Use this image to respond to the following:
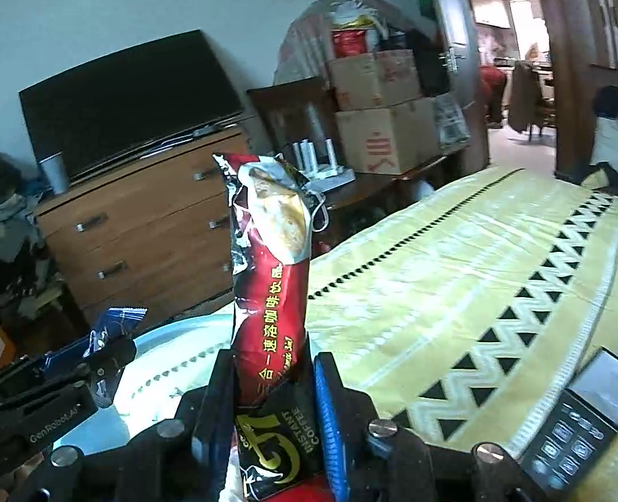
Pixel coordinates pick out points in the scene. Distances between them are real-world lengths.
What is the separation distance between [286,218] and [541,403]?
48.3 centimetres

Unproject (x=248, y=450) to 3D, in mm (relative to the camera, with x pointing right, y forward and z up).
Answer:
(-18, 95, -61)

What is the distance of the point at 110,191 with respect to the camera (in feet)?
3.174

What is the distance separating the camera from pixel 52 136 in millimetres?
981

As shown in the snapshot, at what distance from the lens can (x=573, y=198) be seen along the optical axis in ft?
2.854

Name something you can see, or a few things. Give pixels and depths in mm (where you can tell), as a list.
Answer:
- black box (583, 431)
- red-black instant coffee sachet (277, 338): 106 mm
- yellow patterned bedspread (508, 292): 594 mm

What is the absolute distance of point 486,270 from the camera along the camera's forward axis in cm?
66.1

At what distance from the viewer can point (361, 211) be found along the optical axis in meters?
1.514

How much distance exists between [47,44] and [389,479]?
5.361ft

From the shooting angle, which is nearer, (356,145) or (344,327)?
(344,327)

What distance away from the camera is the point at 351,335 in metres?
0.577

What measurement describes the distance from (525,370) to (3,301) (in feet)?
4.423

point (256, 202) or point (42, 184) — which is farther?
point (42, 184)

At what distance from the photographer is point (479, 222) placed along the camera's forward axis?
83.7cm

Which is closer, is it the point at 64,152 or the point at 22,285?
the point at 22,285

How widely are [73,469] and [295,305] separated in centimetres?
7.8

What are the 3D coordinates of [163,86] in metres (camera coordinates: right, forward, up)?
(-0.549, 1.190, 0.650)

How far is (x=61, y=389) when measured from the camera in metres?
0.146
